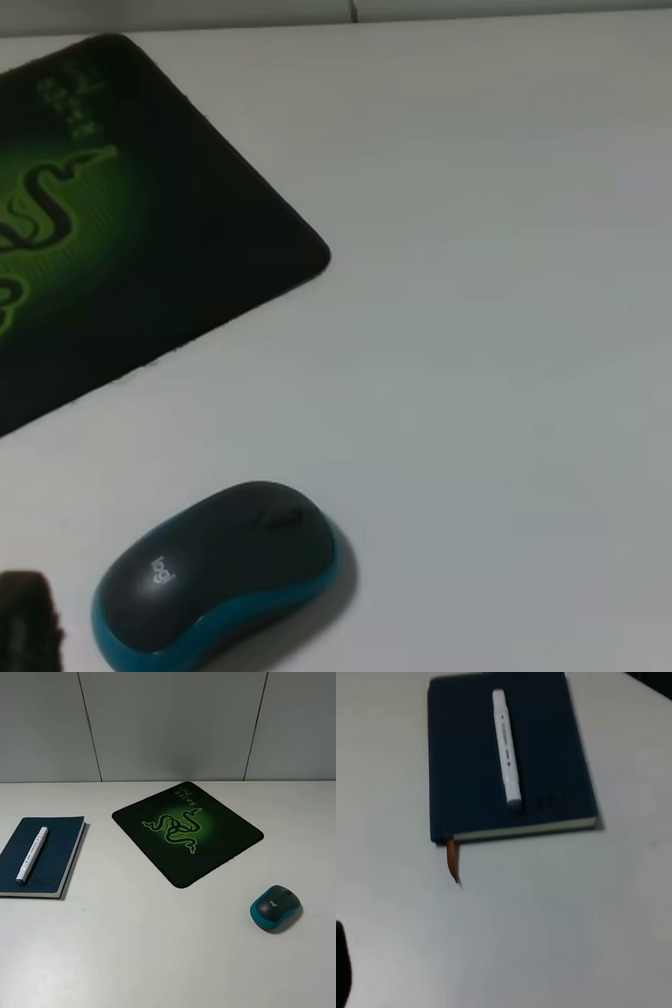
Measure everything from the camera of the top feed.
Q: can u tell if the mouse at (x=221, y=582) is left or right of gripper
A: That's left.
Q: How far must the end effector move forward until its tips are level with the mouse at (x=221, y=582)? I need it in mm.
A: It's 216 mm.
